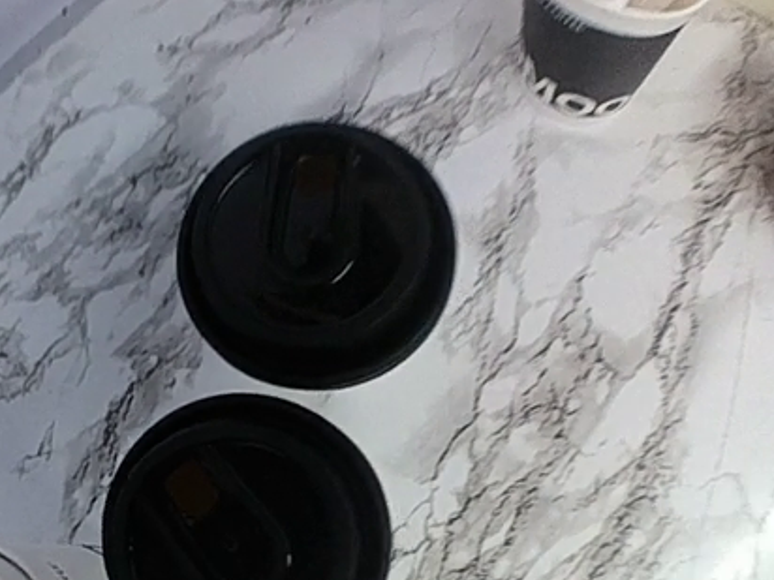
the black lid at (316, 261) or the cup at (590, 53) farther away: The cup.
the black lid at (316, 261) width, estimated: 9 cm.
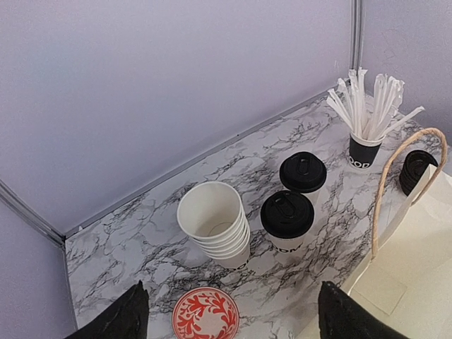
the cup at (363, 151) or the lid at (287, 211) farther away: The cup.
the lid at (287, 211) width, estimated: 9 cm.
